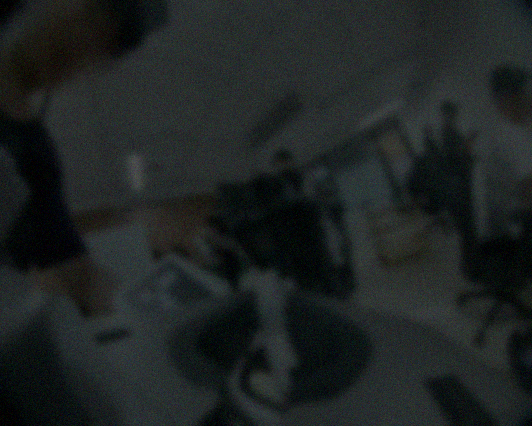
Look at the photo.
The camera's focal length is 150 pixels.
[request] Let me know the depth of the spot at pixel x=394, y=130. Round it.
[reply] Approximately 3.0 m.
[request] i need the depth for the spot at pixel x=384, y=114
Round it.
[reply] Approximately 2.9 m.
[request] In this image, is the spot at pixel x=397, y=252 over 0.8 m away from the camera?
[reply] Yes.
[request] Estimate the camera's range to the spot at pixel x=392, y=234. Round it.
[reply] Approximately 2.1 m.
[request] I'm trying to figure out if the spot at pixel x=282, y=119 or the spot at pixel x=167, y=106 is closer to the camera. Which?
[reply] The spot at pixel x=167, y=106.
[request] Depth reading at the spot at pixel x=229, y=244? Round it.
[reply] Approximately 2.1 m.
